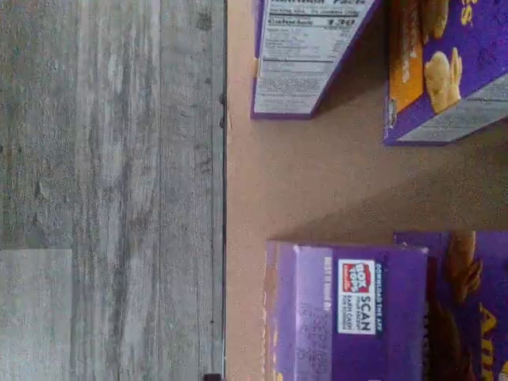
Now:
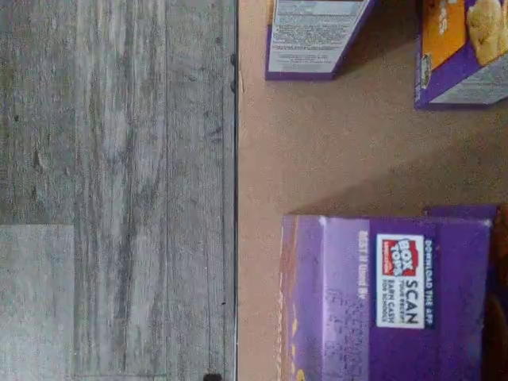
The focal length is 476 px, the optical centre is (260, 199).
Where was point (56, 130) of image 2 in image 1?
[57, 161]
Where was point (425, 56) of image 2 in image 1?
[391, 100]
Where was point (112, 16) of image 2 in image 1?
[110, 57]
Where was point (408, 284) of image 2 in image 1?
[363, 299]
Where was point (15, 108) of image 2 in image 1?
[18, 140]
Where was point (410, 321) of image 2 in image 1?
[364, 328]
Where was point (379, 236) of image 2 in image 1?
[340, 260]
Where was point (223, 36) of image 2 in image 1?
[213, 77]
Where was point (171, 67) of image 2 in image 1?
[164, 104]
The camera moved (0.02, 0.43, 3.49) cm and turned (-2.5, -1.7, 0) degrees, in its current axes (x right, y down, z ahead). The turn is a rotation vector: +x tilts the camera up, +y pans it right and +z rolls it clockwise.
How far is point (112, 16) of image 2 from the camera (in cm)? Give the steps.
In image 1: (110, 57)
Lens distortion: small
Corrected for the turn = (110, 57) rotated by (2.5, 1.7, 0) degrees = (123, 35)
Disparity in y = 35 - 16 = 19 px
Pixels from centre = 35 - 199 = -164 px
Depth = (focal length × move down - pixels from centre × move ahead) / disparity = (476 × 0.43 - (-164) × 3.49) / 19 = (204.68 - (-572.36)) / 19 = 777.04 / 19 = 40.9 cm
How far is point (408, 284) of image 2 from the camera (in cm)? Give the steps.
In image 1: (363, 299)
Lens distortion: small
Corrected for the turn = (363, 299) rotated by (2.5, 1.7, 0) degrees = (377, 278)
Disparity in x = 377 - 408 = -31 px
Pixels from centre = 377 - 260 = 117 px
Depth = (focal length × move right - pixels from centre × move ahead) / disparity = (476 × 0.02 - 117 × 3.49) / (-31) = (9.52 - 408.33) / (-31) = -398.81 / (-31) = 12.9 cm
